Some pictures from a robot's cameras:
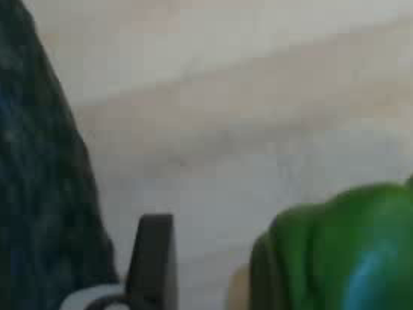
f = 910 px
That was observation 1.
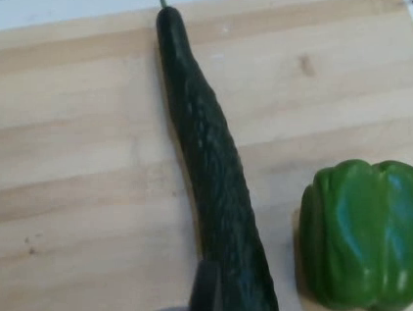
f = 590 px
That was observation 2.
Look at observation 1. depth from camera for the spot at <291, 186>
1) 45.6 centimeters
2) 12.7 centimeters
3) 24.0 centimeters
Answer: 3) 24.0 centimeters
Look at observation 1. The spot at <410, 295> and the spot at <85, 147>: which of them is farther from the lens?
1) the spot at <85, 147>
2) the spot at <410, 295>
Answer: 1) the spot at <85, 147>
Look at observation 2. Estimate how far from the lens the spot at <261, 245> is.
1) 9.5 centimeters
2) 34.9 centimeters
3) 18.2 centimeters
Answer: 2) 34.9 centimeters
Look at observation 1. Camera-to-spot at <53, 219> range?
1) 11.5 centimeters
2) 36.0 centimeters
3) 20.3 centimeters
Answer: 3) 20.3 centimeters
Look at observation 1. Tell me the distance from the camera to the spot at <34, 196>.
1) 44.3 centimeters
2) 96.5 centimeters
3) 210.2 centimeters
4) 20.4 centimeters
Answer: 4) 20.4 centimeters
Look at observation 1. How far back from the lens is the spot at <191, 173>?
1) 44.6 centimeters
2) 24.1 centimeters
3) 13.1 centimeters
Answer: 2) 24.1 centimeters
